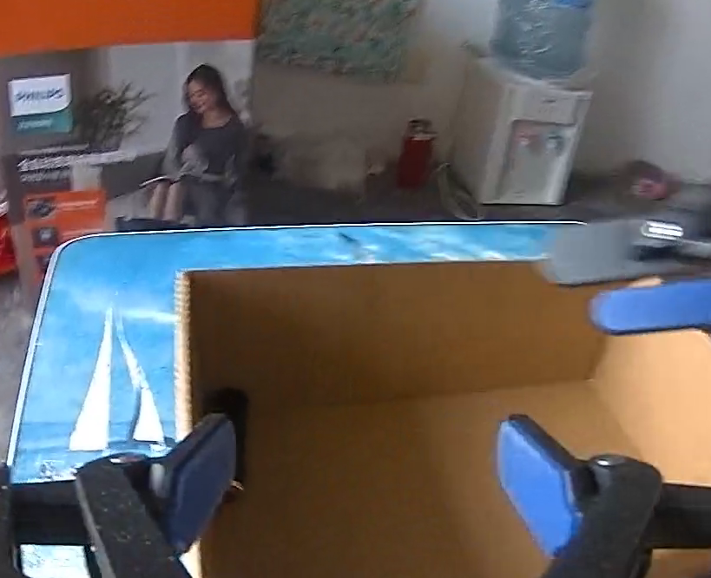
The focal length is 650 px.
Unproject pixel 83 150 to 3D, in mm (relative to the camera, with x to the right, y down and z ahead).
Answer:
(-474, -239, 1042)

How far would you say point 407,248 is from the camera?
2.119 ft

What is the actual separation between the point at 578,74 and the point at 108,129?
1264 millimetres

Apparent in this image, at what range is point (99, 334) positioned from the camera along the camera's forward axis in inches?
19.20

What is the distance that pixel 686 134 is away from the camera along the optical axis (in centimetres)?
206.5

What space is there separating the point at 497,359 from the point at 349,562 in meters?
0.19

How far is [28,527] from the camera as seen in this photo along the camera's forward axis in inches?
3.27

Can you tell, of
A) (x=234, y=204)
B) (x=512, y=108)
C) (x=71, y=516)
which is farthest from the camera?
(x=512, y=108)

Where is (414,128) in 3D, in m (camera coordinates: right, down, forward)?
(0.166, -0.453, 1.792)

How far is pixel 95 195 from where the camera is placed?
1101 millimetres

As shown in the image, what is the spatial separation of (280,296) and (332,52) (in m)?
1.48

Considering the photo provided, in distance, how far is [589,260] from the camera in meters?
0.21

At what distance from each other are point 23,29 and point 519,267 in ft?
2.86

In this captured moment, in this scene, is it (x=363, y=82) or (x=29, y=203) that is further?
(x=363, y=82)

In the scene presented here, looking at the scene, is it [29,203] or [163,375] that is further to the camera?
[29,203]

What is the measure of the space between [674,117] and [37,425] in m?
2.21

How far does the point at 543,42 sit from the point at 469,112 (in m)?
0.33

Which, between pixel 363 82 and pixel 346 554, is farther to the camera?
pixel 363 82

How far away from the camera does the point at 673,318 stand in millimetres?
235

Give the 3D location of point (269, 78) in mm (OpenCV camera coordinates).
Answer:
(-240, -584, 1728)

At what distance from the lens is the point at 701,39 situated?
1.86 m

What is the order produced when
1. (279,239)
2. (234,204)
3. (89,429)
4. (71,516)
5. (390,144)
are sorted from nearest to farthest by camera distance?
(71,516) < (89,429) < (279,239) < (234,204) < (390,144)

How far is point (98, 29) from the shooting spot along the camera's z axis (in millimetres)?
922
